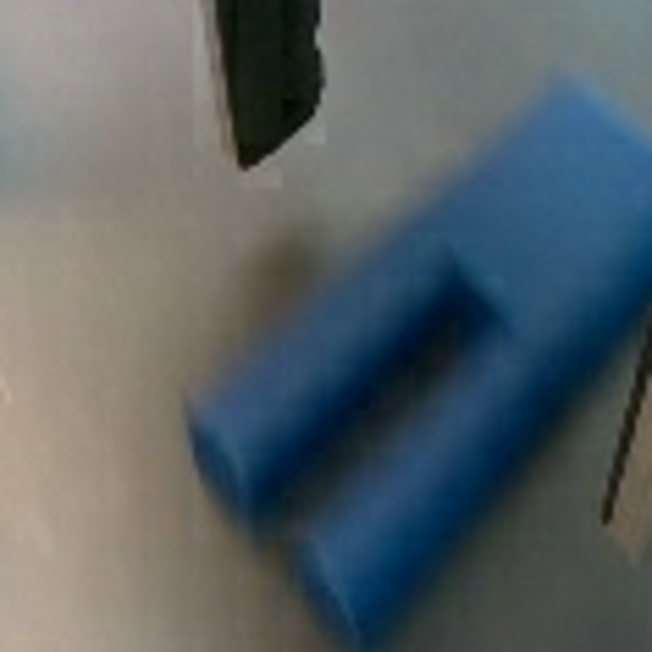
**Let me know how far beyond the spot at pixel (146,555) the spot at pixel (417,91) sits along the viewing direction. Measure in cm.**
6.4 centimeters

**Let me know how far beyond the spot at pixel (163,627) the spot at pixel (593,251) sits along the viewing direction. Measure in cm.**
2.2 centimeters

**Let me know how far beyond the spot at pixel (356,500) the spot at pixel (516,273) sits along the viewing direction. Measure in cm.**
2.3 centimeters

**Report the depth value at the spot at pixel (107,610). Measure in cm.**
13.7 centimeters

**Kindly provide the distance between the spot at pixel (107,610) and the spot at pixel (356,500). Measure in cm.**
4.2 centimeters

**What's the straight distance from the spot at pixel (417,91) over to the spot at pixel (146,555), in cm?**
10.7 centimeters

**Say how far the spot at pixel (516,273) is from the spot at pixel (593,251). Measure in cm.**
1.6 centimeters

